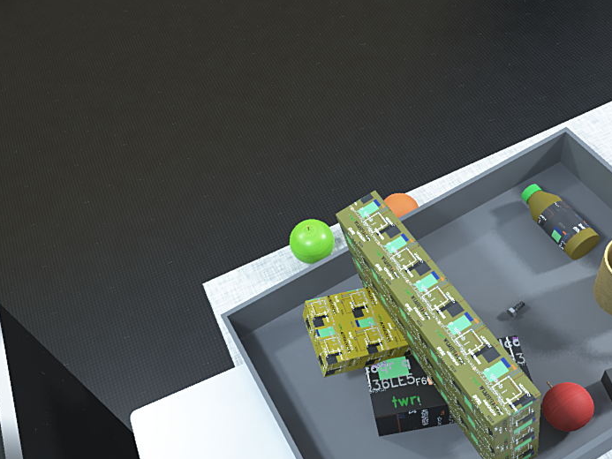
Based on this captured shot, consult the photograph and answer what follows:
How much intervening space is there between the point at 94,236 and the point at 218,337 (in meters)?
0.598

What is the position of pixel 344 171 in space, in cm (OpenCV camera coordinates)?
(12.5, -18.7, 230.3)

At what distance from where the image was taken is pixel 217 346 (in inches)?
79.24

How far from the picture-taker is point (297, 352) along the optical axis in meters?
1.035

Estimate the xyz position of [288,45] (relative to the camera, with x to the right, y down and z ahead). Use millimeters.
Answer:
(-67, -701, 2700)

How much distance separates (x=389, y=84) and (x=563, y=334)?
1.646m

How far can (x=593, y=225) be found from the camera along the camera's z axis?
42.44 inches

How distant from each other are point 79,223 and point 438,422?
1.720 metres

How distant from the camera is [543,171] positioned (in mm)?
1149

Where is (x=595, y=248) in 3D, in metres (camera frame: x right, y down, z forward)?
(0.425, 0.028, 1.055)

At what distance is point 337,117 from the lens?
244.4 cm

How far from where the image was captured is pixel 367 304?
0.936 meters

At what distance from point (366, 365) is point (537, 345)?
0.248m

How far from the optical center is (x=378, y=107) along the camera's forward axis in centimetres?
244.2

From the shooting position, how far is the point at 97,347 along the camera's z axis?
2073 mm

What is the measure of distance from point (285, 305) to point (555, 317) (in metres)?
0.382

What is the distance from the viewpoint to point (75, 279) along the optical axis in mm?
2226

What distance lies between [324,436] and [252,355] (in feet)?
0.536
